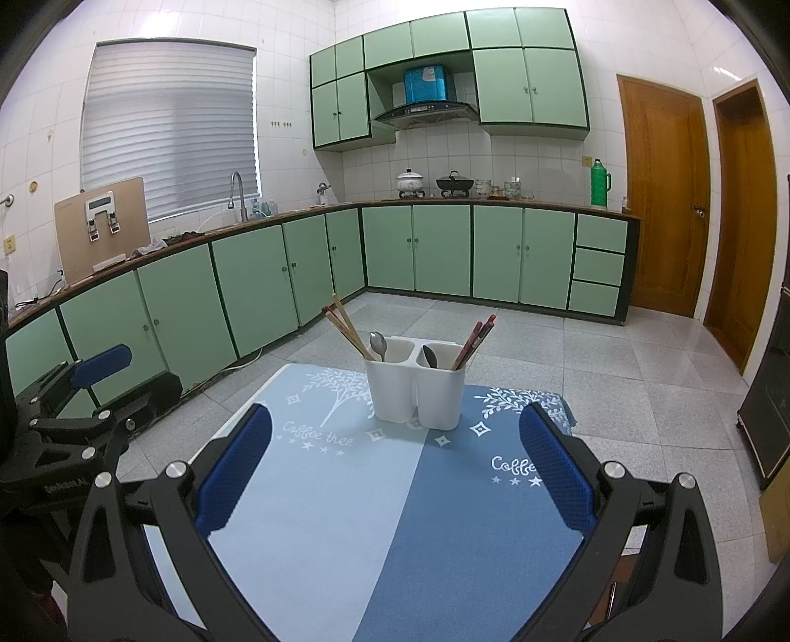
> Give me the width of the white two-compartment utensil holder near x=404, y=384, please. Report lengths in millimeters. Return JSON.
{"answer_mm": 142}
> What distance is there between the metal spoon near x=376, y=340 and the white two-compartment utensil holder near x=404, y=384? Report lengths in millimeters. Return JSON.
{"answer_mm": 86}
